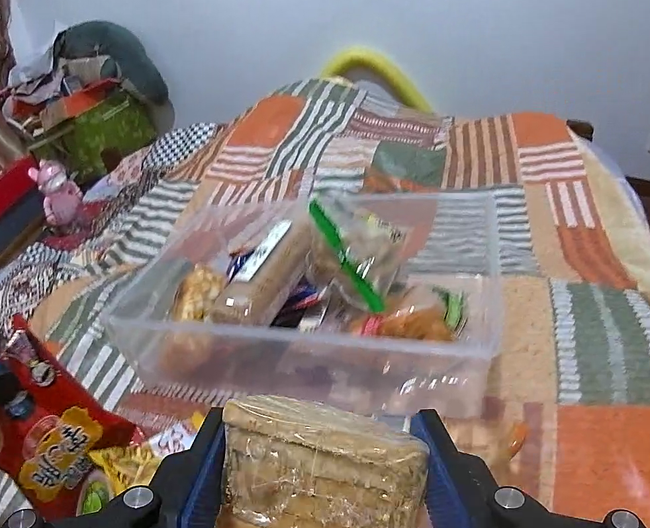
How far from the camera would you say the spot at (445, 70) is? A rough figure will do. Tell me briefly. The camera sees the spot at (445, 70) at a depth of 140 centimetres.
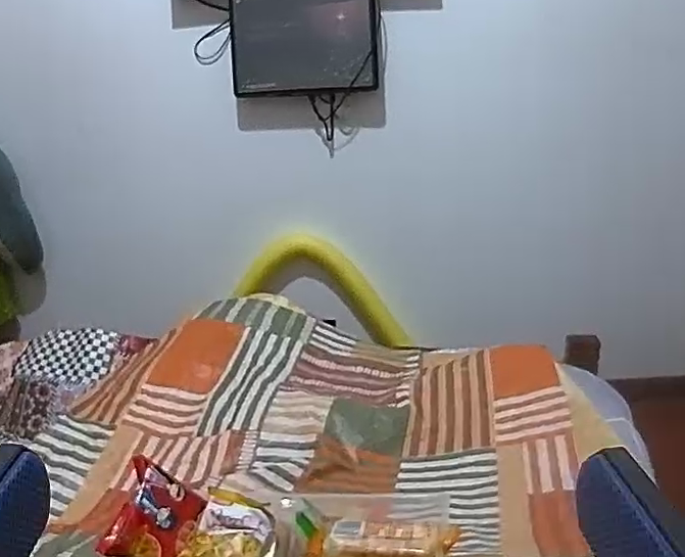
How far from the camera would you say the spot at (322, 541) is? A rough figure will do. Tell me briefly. The camera sees the spot at (322, 541) at a depth of 42 centimetres.
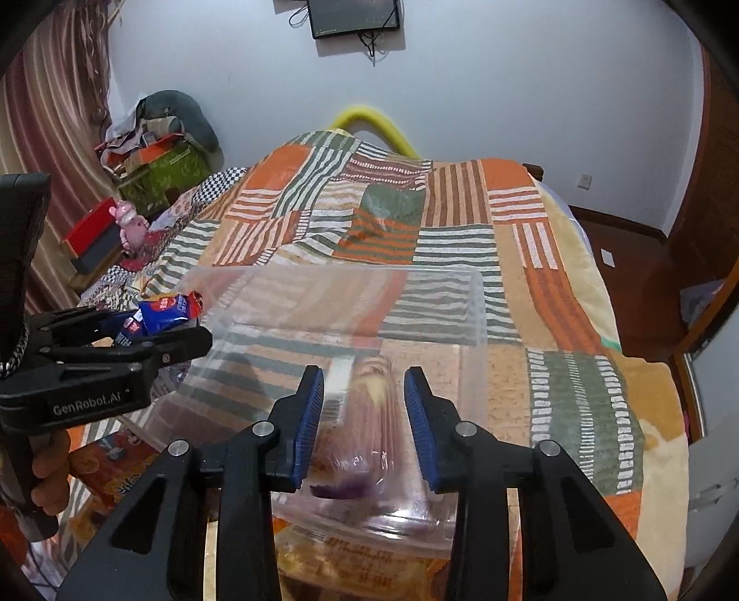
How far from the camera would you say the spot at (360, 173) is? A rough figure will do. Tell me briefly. The camera sees the spot at (360, 173) at a depth of 61 centimetres.
